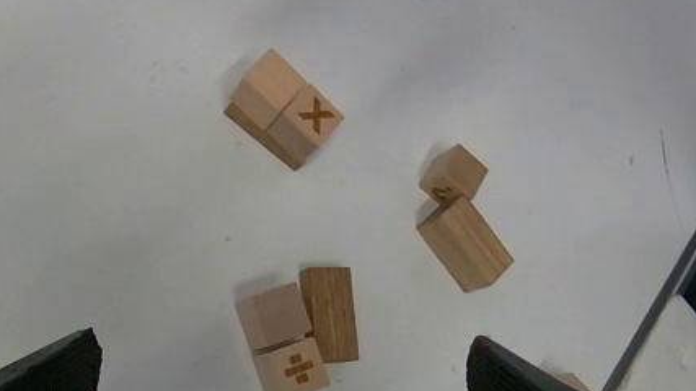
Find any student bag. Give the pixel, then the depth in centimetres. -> I can't find the student bag in this picture.
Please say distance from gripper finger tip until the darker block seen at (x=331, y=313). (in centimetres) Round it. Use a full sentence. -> The distance from the fingertips to the darker block seen at (x=331, y=313) is 25 centimetres.
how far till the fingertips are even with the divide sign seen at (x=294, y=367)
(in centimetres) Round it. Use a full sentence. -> In the pointing direction, the distance still to close between the jaws and the divide sign seen at (x=294, y=367) is 11 centimetres.
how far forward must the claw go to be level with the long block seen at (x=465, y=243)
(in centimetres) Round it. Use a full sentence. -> Along the gripper's pointing direction, the long block seen at (x=465, y=243) lies ahead of the fingertips by 21 centimetres.
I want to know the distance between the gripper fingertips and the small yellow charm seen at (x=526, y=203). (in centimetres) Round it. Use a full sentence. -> I can't find the small yellow charm in this picture.
